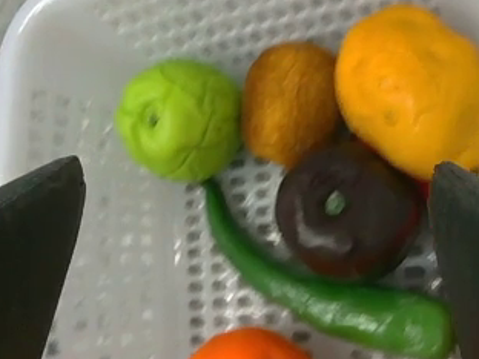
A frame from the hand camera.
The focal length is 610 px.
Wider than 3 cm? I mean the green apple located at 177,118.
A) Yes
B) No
A)
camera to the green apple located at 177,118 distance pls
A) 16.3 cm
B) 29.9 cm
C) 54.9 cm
B)
